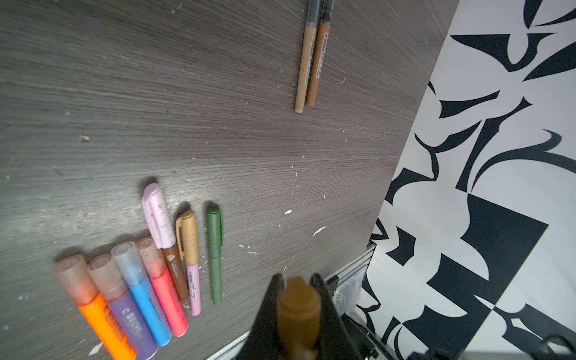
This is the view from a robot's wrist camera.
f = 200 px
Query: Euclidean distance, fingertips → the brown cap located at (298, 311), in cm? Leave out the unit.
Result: 3.4
